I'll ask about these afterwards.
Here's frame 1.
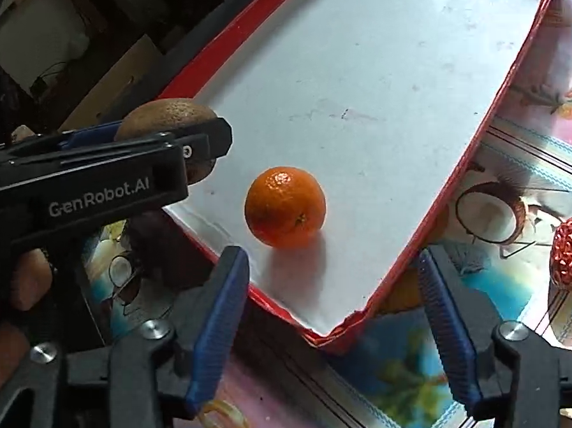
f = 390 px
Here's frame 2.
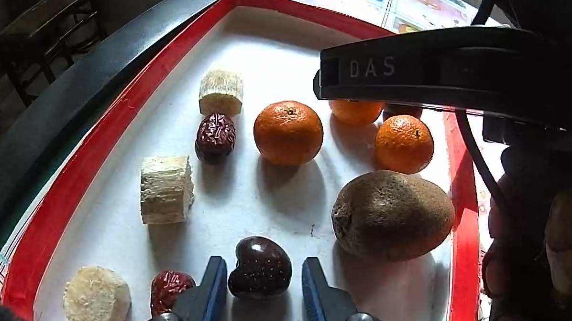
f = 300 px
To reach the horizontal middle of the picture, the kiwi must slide left.
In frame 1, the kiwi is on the left.
